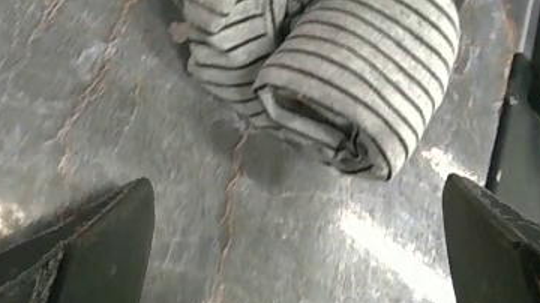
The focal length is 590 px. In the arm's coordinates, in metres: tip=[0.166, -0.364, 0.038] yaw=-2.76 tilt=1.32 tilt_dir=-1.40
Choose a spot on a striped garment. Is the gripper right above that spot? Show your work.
Striped garment: at (335, 62)
Where the gripper would land: (232, 214)
Gap right in the picture ≈ 0.004 m
Gap up in the picture ≈ 0.034 m
Picture right, in the arm's axes = (cos(yaw), sin(yaw)) = (cos(-2.76), sin(-2.76)) = (-0.928, -0.372)
Picture up, in the arm's axes = (-sin(yaw), cos(yaw)) = (0.372, -0.928)
Move = gap right × picture right + gap up × picture up = 0.004 × (-0.928, -0.372) + 0.034 × (0.372, -0.928) = (0.009, -0.033) m
New position = tip + move = (0.166, -0.364) + (0.009, -0.033) = (0.175, -0.397) m
Distance to move = √(0.009² + (-0.033)²) = 0.034 m
Lined up (within 0.02 m)? 0.034 ≥ 0.02, so no
